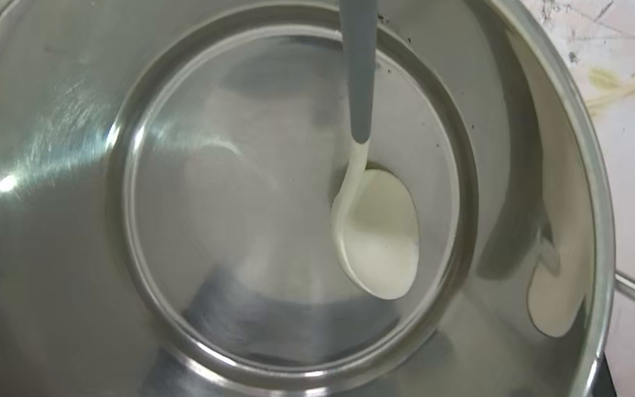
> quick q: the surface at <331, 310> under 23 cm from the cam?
no
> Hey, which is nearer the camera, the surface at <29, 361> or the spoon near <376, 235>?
surface at <29, 361>
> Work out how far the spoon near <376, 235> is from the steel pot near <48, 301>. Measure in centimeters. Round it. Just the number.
18
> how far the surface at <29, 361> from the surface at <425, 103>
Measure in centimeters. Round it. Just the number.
26
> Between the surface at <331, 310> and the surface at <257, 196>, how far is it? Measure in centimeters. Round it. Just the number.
10
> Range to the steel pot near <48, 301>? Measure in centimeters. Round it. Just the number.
25
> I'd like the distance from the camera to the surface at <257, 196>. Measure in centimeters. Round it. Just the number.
34
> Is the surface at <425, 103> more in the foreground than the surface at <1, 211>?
no
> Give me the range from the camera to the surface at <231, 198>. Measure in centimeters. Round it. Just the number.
34
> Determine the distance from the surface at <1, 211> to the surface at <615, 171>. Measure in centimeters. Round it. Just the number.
39
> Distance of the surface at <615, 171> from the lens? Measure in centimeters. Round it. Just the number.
33
